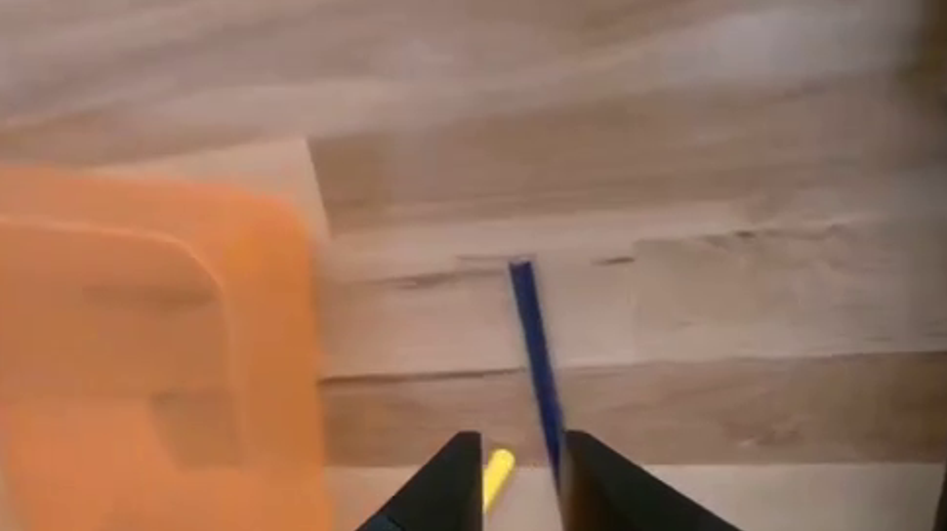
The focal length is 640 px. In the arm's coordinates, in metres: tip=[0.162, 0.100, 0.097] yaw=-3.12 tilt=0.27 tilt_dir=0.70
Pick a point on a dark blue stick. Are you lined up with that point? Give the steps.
Dark blue stick: pixel (520, 268)
Going straight down, the gripper lands at: (577, 234)
Gap right in the image ≈ -0.018 m
Gap up in the image ≈ -0.014 m
Image right, in the arm's axes = (cos(yaw), sin(yaw)) = (cos(-3.12), sin(-3.12)) = (-1.000, -0.022)
Image up, in the arm's axes = (-sin(yaw), cos(yaw)) = (0.022, -1.000)
Move = gap right · image right + gap up · image up = -0.018 · (-1.000, -0.022) + (-0.014) · (0.022, -1.000) = (0.018, 0.014) m
Goal = tip + move = (0.162, 0.100) + (0.018, 0.014) = (0.180, 0.114) m
Length of the move = √(0.018² + 0.014²) = 0.023 m
Lined up (within 0.02 m)? 0.023 ≥ 0.02, so no
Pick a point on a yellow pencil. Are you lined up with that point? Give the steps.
Yellow pencil: pixel (498, 471)
Going straight down, the gripper lands at: (577, 234)
Gap right in the image ≈ -0.022 m
Gap up in the image ≈ -0.097 m
Image right, in the arm's axes = (cos(yaw), sin(yaw)) = (cos(-3.12), sin(-3.12)) = (-1.000, -0.022)
Image up, in the arm's axes = (-sin(yaw), cos(yaw)) = (0.022, -1.000)
Move = gap right · image right + gap up · image up = -0.022 · (-1.000, -0.022) + (-0.097) · (0.022, -1.000) = (0.020, 0.097) m
Goal = tip + move = (0.162, 0.100) + (0.020, 0.097) = (0.182, 0.197) m
Length of the move = √(0.020² + 0.097²) = 0.099 m
Lined up (within 0.02 m)? 0.099 ≥ 0.02, so no
